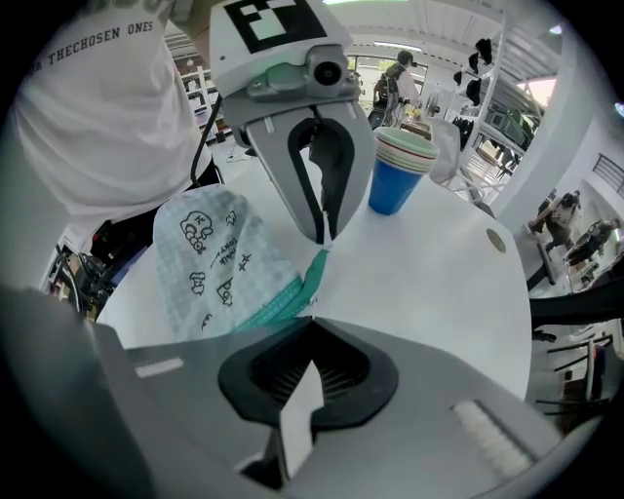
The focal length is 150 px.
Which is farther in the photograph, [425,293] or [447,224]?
[447,224]

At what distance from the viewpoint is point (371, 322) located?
12.0 cm

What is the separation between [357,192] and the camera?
0.351 ft

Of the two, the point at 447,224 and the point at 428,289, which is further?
the point at 447,224

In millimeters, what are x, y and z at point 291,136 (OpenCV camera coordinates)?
(-18, -79, 91)

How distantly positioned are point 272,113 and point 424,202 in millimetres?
261

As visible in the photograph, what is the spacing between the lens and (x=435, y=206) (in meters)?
0.212

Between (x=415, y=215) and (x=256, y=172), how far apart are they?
299 millimetres

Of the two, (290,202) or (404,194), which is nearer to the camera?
(290,202)

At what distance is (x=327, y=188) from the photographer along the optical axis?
0.387 feet

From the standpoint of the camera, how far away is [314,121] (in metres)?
0.091

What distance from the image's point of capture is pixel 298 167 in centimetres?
10.0

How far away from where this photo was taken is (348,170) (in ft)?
0.334

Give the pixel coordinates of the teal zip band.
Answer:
(278, 302)

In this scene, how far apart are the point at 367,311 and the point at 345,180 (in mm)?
116

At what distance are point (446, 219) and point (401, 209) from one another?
0.281 ft

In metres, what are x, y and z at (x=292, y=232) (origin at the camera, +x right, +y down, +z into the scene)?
(-0.027, -0.016, 0.174)

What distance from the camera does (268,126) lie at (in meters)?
0.086
